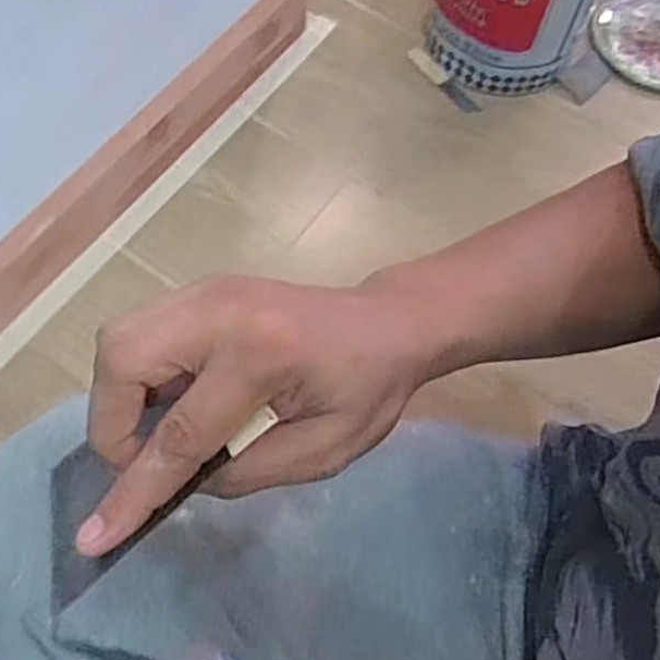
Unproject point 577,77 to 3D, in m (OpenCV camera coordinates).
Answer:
(0.270, -0.277, 0.866)

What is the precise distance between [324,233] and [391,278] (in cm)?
41.4

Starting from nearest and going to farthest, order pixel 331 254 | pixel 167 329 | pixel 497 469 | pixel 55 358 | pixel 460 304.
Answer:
pixel 167 329 → pixel 460 304 → pixel 497 469 → pixel 55 358 → pixel 331 254

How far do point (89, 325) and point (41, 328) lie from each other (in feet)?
0.136

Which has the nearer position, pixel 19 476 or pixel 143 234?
pixel 19 476

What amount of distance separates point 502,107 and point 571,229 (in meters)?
0.492

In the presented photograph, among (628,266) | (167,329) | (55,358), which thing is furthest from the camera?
(55,358)

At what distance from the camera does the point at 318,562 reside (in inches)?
17.74

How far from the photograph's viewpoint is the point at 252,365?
0.281 m

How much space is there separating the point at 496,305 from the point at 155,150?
1.573 ft

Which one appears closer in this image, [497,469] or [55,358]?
[497,469]

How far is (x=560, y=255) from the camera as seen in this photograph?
392mm

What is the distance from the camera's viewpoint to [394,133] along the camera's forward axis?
0.812 m

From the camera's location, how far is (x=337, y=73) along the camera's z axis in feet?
2.868

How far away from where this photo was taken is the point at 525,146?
0.830 meters

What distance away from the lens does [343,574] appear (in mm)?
449

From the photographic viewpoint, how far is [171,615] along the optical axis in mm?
462

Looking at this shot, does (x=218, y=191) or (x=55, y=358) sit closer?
(x=55, y=358)

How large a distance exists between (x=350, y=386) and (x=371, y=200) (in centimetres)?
50.5

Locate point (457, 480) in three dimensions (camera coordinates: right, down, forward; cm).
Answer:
(7.8, 9.2, 51.0)

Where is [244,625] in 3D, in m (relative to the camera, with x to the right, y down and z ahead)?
(-0.047, 0.157, 0.443)

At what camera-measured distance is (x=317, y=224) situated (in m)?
0.767

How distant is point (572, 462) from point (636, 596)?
0.379ft
